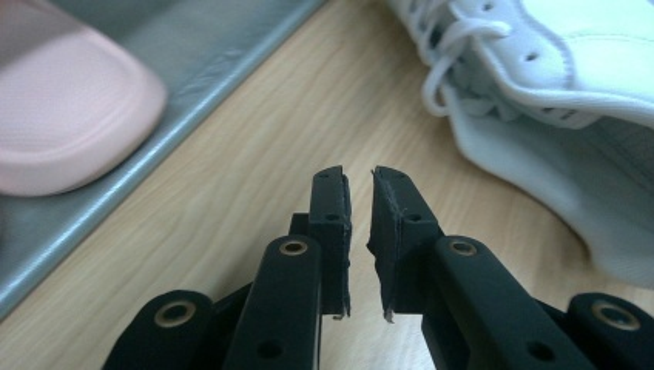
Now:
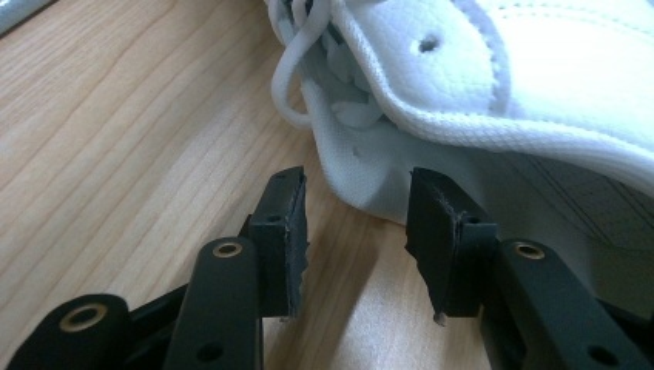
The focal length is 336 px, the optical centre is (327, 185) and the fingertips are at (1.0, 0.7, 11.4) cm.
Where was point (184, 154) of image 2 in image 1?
[359, 134]
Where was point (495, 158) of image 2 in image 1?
[577, 137]
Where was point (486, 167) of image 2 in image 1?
[573, 149]
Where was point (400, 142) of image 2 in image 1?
[502, 128]
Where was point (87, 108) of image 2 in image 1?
[303, 107]
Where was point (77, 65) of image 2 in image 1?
[295, 82]
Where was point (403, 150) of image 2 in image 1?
[504, 133]
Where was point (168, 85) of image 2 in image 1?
[345, 94]
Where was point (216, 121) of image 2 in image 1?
[376, 114]
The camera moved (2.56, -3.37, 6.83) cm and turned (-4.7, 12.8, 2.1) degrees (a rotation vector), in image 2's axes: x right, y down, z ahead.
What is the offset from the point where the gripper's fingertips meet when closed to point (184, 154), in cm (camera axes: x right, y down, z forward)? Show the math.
Match in image 1: (359, 134)
Lens distortion: small
Corrected for the turn = (359, 134) rotated by (4.7, -12.8, -2.1) degrees = (281, 105)
Parallax in x = 281 - 184 = 97 px
Pixels from centre = 281 - 327 = -46 px
Depth = (focal length * move right - pixels from centre * move ahead) / parallax = (336 * 2.56 - (-46) * 6.83) / 97 = (860.16 - (-314.18)) / 97 = 1174.34 / 97 = 12.1 cm
Right of the camera = (x - centre x) * depth / focal length = (184 - 327) * 12.1 / 336 = -5.1 cm
Down from the camera = (y - centre y) * depth / focal length = (154 - 185) * 12.1 / 336 = -1.1 cm
From the fingertips = (right, down, depth) - fingertips = (-5.1, -1.1, 12.1) - (1.0, 0.7, 11.4) = (-6.1, -1.8, 0.7) cm
If I closed now, would that point be between the fingertips? no
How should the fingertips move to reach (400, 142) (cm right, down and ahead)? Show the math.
Match in image 1: (502, 128)
Lens distortion: small
Corrected for the turn = (502, 128) rotated by (4.7, -12.8, -2.1) degrees = (415, 100)
Parallax in y = 100 - 142 = -42 px
Pixels from centre = 100 - 185 = -85 px
Depth = (focal length * move down - pixels from centre * move ahead) / parallax = (336 * (-3.37) - (-85) * 6.83) / (-42) = (-1132.32 - (-580.55)) / (-42) = -551.77 / (-42) = 13.1 cm
Right of the camera = (x - centre x) * depth / focal length = (400 - 327) * 13.1 / 336 = 2.8 cm
Down from the camera = (y - centre y) * depth / focal length = (142 - 185) * 13.1 / 336 = -1.7 cm
From the fingertips = (right, down, depth) - fingertips = (2.8, -1.7, 13.1) - (1.0, 0.7, 11.4) = (1.8, -2.4, 1.7) cm
If I closed now, would that point be between the fingertips? no
